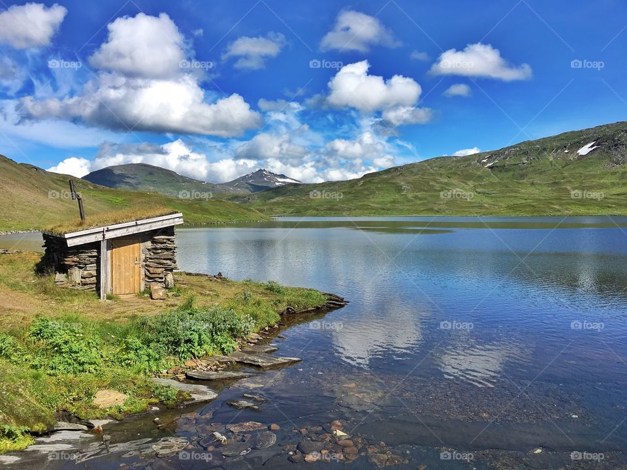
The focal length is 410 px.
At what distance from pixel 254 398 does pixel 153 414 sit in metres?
3.63

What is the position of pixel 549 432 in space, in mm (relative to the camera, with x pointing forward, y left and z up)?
(13336, -7636, -6390)

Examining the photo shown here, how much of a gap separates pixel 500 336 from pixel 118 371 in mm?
19859

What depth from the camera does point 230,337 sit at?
2161 centimetres

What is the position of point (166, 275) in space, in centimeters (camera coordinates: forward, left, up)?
(2809, 999, -274)

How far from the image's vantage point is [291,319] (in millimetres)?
28984

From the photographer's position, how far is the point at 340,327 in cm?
2608

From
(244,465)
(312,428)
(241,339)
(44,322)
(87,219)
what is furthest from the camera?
(87,219)

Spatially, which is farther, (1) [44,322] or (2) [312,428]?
(1) [44,322]

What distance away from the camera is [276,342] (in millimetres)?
23531

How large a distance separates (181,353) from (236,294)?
11780mm

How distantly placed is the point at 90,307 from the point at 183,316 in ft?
18.8

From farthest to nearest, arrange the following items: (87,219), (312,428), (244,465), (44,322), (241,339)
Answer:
(87,219) → (241,339) → (44,322) → (312,428) → (244,465)

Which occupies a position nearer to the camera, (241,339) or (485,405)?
(485,405)

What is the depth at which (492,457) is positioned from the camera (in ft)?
38.8

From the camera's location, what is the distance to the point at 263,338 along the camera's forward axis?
945 inches

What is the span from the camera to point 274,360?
779 inches

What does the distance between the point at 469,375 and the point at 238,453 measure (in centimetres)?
1108

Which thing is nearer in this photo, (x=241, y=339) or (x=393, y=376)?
(x=393, y=376)

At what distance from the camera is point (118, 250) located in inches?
1033

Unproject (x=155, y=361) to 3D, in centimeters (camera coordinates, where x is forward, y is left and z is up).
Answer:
(1750, 672, -536)

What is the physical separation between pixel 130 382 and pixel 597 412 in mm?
16872

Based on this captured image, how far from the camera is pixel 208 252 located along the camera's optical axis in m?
66.7
